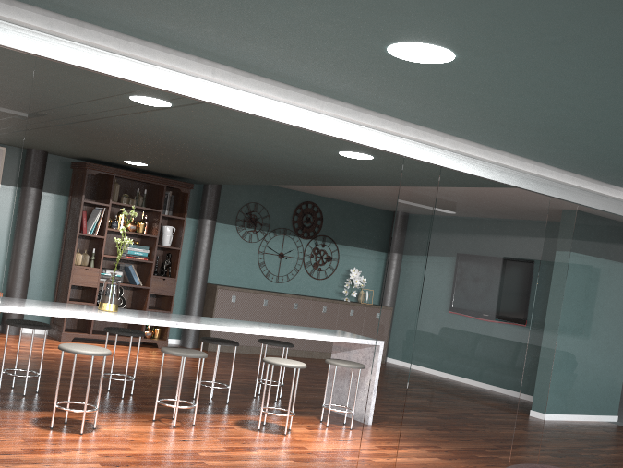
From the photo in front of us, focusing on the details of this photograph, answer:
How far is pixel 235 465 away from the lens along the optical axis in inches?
185

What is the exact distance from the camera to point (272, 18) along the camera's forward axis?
2858 millimetres

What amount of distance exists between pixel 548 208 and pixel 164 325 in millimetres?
2636

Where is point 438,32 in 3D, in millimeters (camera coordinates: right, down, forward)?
(418, -661, 2743)

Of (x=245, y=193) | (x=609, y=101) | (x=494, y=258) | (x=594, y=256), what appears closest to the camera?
(x=609, y=101)

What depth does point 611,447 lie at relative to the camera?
5.80m

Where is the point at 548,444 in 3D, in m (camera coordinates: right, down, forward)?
(1.56, 1.39, 5.37)

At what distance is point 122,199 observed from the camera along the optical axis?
9.35 meters

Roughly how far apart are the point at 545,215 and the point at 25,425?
3.47 m

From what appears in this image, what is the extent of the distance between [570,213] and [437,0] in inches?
127

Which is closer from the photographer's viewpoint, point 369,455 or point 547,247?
point 369,455

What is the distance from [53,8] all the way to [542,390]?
3782mm

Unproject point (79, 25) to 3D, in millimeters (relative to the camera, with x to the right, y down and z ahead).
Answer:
(-923, -829, 3281)

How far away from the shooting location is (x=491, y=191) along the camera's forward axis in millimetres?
4895

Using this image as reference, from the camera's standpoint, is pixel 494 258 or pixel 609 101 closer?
pixel 609 101

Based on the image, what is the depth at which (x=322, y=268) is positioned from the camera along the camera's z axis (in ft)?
37.9

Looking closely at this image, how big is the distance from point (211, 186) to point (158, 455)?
5827 mm

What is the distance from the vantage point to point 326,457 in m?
5.27

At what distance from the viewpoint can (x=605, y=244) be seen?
18.4 ft

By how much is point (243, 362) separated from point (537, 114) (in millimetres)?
6374

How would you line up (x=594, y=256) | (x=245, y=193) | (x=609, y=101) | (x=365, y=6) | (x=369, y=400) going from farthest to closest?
(x=245, y=193)
(x=594, y=256)
(x=369, y=400)
(x=609, y=101)
(x=365, y=6)

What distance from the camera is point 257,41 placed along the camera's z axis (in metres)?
3.17

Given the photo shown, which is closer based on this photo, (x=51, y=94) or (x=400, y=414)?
(x=400, y=414)
